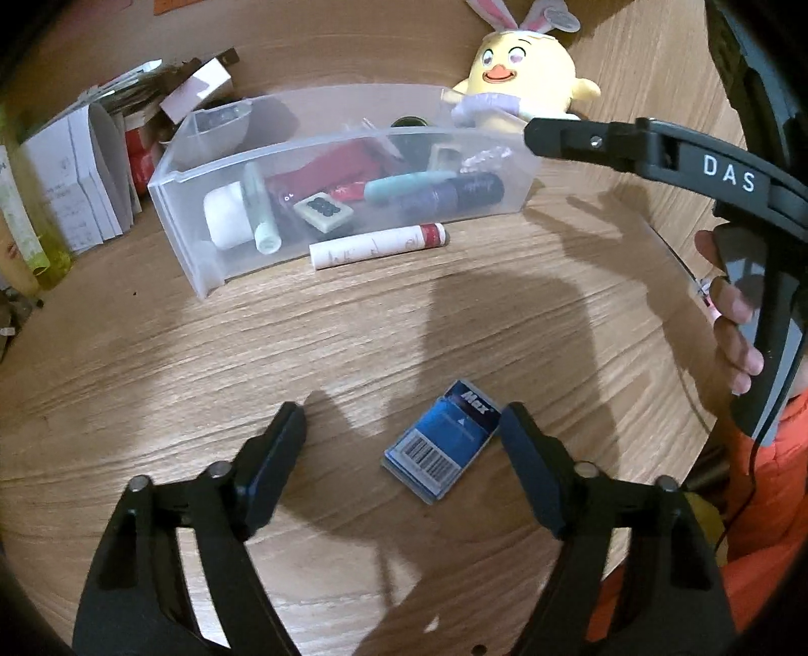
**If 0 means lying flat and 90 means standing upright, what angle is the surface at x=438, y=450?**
1°

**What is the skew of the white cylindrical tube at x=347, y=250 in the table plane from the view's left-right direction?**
21°

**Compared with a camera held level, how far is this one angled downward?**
53°

